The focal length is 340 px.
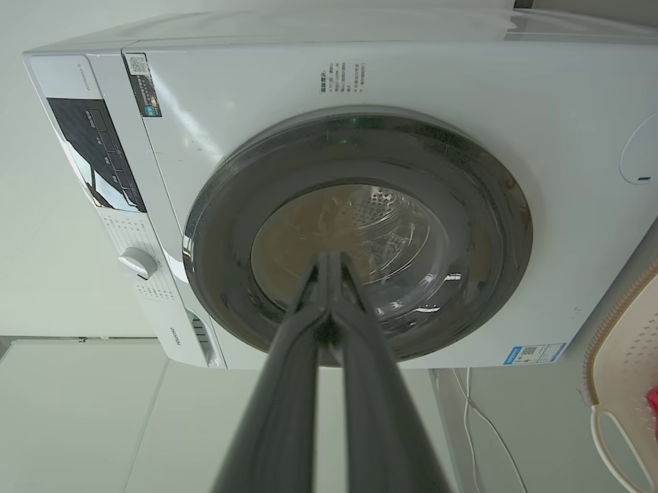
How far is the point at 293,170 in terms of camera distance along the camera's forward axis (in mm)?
385

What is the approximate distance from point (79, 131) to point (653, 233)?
827 mm

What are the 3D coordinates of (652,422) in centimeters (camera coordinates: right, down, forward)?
(42.9, 23.5, 43.3)

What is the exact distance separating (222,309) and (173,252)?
11.8 centimetres

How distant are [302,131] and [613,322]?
465 mm

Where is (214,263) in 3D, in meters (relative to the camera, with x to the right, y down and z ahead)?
(-0.165, 0.025, 0.482)

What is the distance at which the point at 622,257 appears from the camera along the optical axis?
535mm

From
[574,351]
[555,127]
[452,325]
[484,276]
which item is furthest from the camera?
[574,351]

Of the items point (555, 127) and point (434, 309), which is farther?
point (434, 309)

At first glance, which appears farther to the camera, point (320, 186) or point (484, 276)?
point (484, 276)

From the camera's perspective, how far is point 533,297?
586 millimetres

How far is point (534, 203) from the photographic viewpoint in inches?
18.16

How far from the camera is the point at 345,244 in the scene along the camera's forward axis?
56.2cm

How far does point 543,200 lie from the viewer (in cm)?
45.9

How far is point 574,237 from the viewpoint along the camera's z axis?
0.504m

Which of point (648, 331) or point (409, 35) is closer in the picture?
point (409, 35)

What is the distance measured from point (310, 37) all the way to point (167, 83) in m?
0.162

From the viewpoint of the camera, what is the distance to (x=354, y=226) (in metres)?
0.548

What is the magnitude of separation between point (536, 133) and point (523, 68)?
0.265ft

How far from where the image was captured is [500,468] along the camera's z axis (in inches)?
41.27

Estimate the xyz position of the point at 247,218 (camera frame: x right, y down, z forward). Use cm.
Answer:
(-10.8, -3.7, 44.0)

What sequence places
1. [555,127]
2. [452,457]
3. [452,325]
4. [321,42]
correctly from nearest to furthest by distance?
[321,42] < [555,127] < [452,325] < [452,457]

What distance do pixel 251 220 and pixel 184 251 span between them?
0.350 feet
